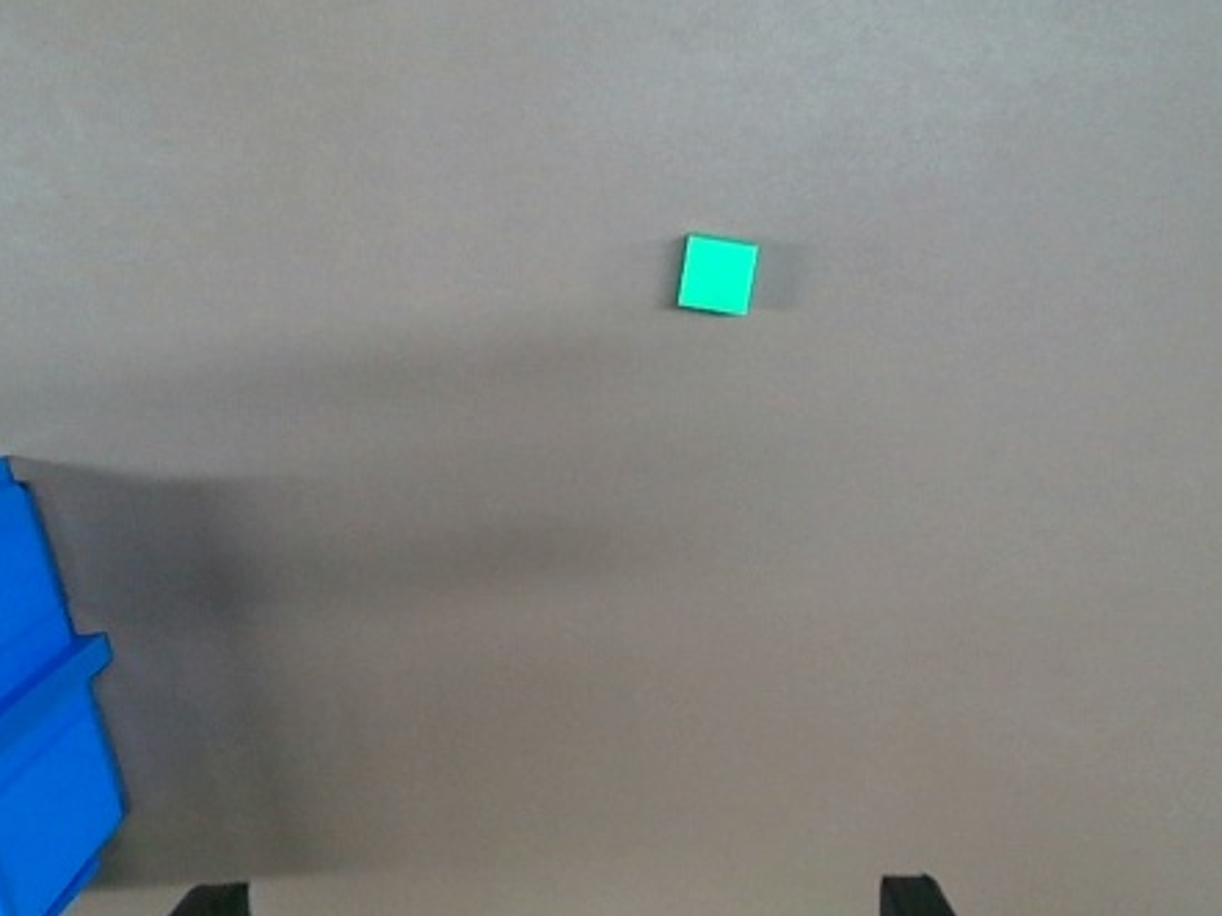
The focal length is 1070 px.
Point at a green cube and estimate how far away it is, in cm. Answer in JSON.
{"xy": [718, 277], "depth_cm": 53.8}
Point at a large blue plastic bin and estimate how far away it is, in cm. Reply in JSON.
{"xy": [15, 674], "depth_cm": 58.1}
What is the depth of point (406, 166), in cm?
55.4
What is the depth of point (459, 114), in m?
0.545
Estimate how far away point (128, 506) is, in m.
0.620
